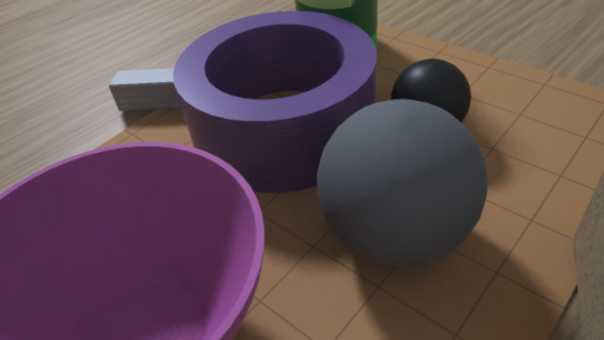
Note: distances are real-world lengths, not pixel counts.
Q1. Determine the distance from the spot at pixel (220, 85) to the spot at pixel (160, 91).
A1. 4.6 cm

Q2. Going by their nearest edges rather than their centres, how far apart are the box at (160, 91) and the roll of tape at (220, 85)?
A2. 0.8 cm

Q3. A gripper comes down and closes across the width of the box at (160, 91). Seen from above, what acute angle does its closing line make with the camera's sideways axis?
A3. 83°

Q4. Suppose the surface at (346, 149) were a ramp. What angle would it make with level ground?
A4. 40°

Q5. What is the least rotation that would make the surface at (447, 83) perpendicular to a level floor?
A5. 53°

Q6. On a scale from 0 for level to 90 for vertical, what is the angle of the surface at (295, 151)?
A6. 90°

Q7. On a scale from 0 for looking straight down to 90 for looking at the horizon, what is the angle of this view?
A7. 47°

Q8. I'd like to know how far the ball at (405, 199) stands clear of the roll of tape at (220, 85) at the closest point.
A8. 1.4 cm

